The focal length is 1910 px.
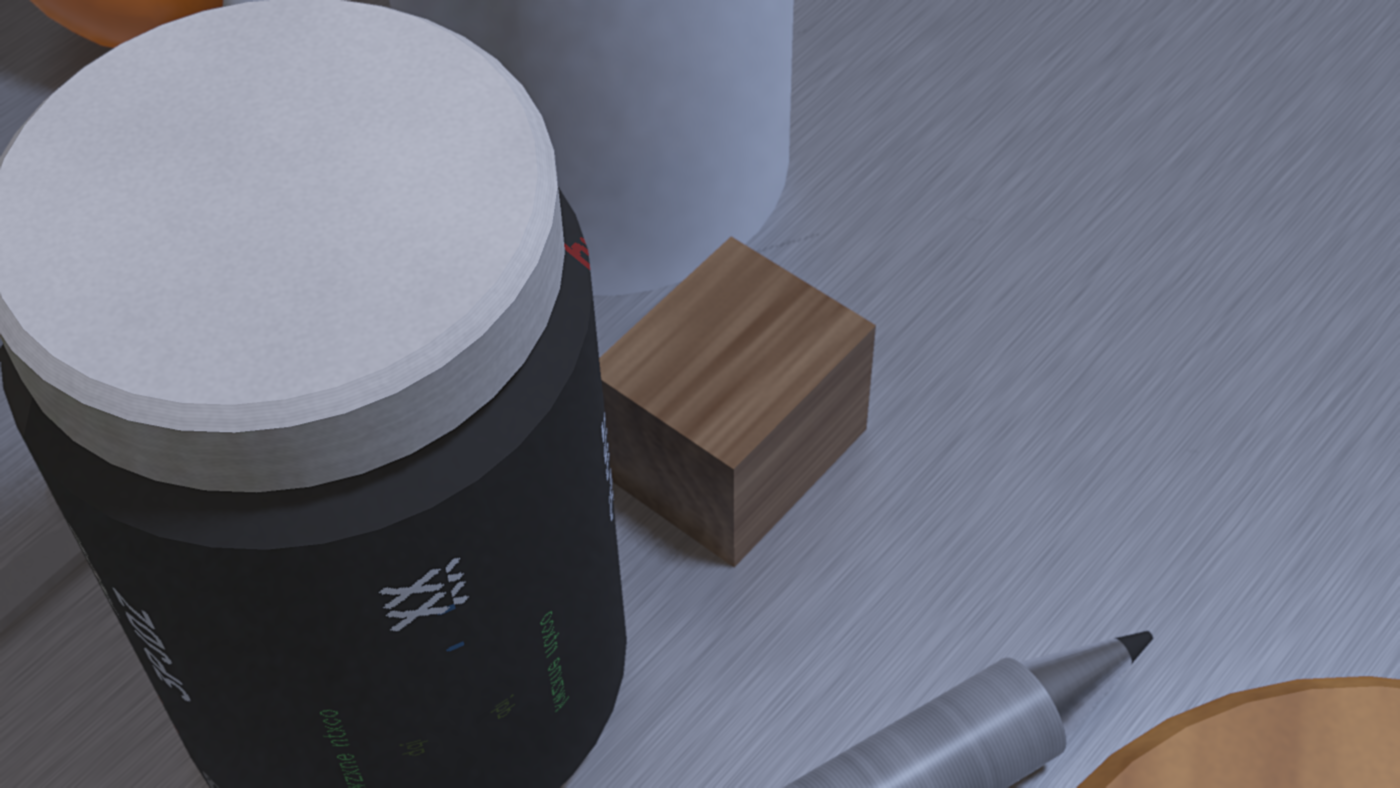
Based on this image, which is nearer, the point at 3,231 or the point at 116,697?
the point at 3,231

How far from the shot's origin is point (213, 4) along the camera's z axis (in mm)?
355

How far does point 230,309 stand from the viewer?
201 mm

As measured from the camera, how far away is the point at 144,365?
0.197 m

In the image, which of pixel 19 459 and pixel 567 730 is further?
pixel 19 459

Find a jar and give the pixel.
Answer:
(322, 396)

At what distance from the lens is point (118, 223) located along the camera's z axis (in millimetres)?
208

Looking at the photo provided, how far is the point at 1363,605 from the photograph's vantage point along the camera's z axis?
30.4cm

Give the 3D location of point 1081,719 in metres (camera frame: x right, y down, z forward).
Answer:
(0.057, 0.048, 0.284)

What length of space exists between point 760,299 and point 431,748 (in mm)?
95

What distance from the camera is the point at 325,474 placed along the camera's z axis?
0.664ft

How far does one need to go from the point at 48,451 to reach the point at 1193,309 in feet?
0.676

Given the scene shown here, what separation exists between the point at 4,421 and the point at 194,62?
0.131m

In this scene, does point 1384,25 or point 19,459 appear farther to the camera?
point 1384,25

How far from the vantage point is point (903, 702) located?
0.296 m

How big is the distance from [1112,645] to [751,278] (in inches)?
3.19

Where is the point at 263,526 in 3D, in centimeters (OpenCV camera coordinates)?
(-4.7, 1.4, 20.6)

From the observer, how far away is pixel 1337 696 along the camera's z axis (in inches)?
6.02
